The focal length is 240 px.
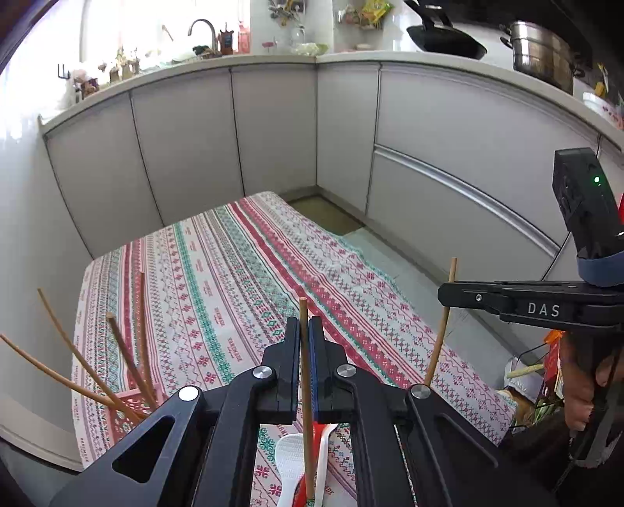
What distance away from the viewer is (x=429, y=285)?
835mm

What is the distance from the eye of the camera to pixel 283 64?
0.768 meters

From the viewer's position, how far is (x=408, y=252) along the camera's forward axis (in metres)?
0.903

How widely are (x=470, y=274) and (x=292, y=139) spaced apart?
95.0cm

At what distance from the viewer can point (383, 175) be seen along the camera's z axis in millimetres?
840

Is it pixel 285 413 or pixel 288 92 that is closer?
pixel 285 413

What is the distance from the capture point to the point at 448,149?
1.836ft

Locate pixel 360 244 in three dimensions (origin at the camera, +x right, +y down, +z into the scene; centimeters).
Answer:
(23.9, -8.3, 102.1)

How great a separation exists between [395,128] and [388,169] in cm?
16.3

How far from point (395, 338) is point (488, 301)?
0.742ft

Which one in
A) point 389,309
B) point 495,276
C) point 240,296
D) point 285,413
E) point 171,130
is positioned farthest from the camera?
point 171,130

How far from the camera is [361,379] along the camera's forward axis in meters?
0.075

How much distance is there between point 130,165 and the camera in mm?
695

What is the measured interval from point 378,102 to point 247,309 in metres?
0.809

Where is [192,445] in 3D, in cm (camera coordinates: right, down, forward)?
(-3.3, 5.3, 4.9)

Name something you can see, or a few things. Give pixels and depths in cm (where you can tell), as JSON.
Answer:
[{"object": "white rice paddle", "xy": [289, 460], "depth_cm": 20.4}, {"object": "white spoon", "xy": [324, 456], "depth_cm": 19.8}, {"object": "wooden chopstick", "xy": [306, 390]}]

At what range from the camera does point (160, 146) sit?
730mm

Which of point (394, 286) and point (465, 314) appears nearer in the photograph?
point (394, 286)
